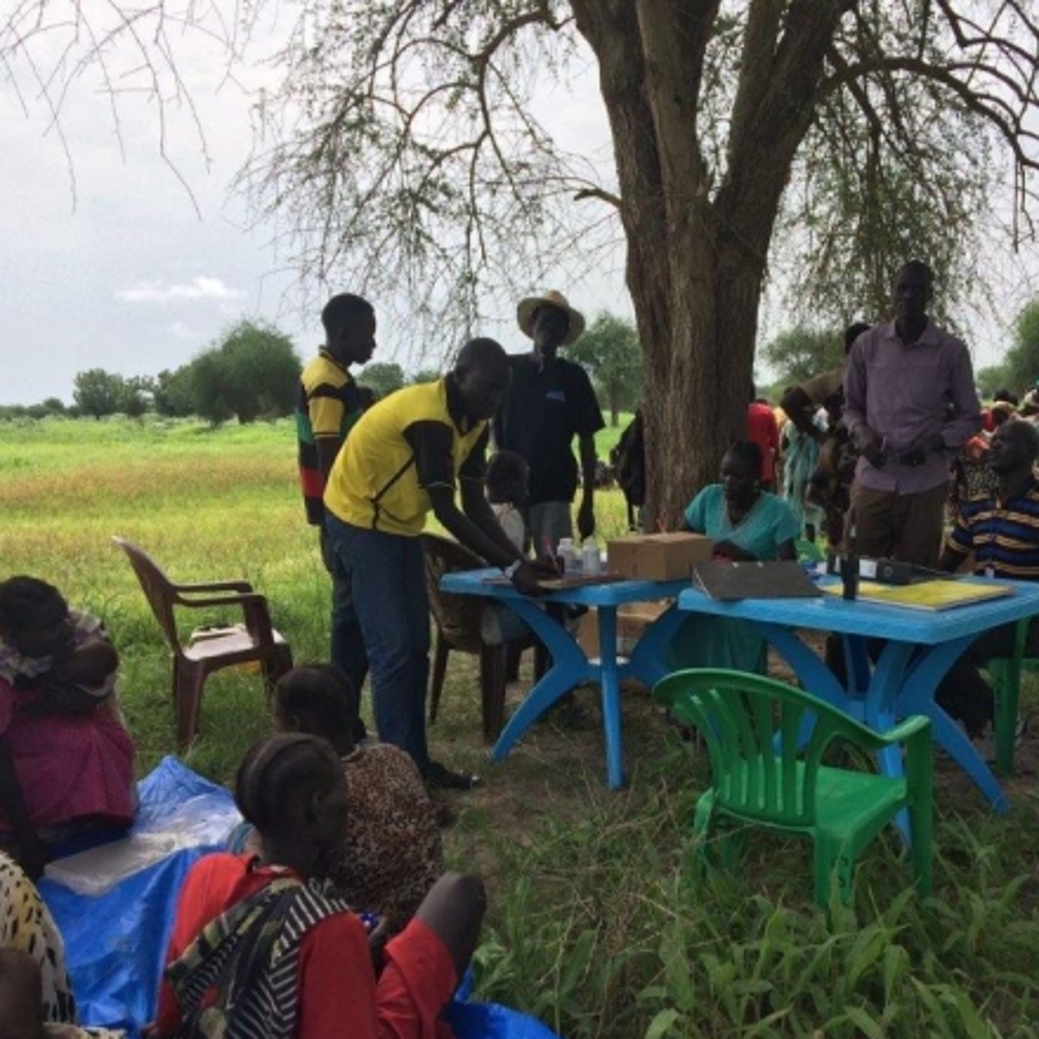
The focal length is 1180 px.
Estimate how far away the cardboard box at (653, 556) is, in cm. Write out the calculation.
Endpoints: (607, 556), (711, 556)
Physical size ≈ 39.2 cm
Apparent size = 711 - 607 = 104 px
Depth = focal length · physical size / apparent size = 1180 · 39.2 / 104 = 444.8 cm
